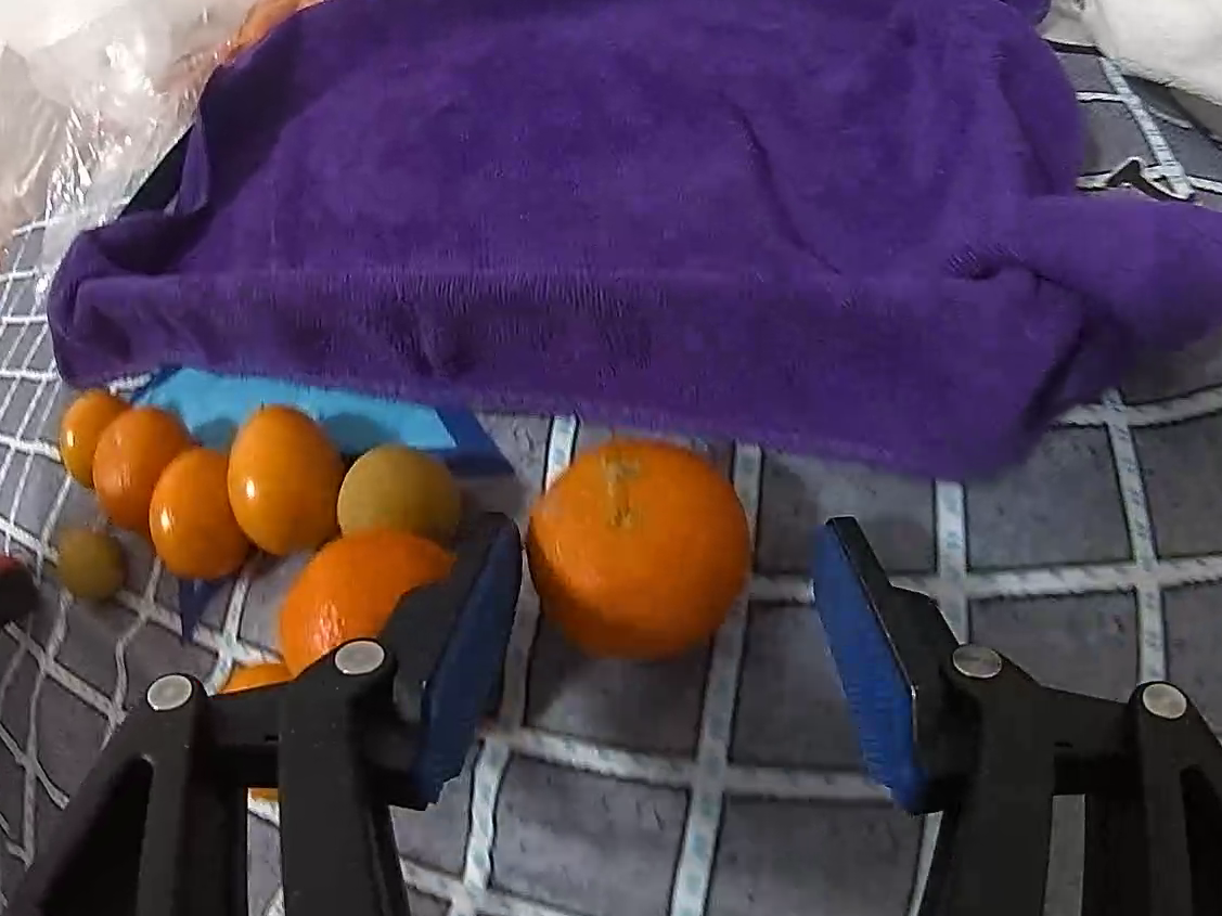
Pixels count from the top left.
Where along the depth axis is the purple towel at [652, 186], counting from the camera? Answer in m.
The camera is 0.189 m from the purple towel at [652, 186].
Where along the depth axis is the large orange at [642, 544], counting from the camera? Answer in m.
The camera is 0.105 m from the large orange at [642, 544].
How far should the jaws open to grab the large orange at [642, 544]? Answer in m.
Maybe 0.039 m.
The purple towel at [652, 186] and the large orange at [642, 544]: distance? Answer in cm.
Best guess: 11.6 cm.
